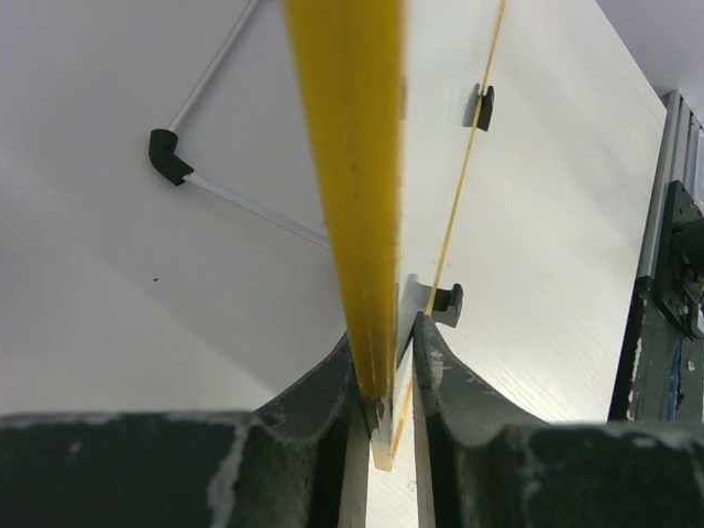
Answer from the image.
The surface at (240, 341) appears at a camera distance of 218 mm.
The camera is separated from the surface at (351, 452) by 72 mm.
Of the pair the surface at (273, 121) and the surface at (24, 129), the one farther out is the surface at (273, 121).
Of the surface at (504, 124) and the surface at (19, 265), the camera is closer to the surface at (19, 265).
